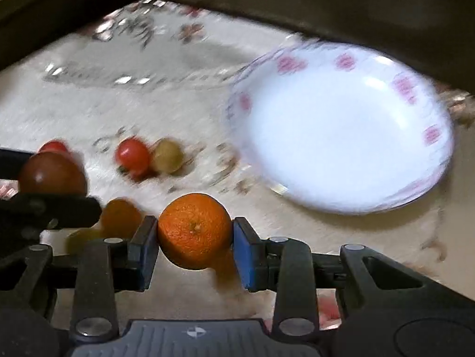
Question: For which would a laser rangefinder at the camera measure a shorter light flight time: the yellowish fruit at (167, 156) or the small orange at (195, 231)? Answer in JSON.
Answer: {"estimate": "the small orange"}

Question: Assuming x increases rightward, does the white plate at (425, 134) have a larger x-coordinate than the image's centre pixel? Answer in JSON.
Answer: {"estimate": "yes"}

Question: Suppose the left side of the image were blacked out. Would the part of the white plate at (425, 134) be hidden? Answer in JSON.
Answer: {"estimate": "no"}

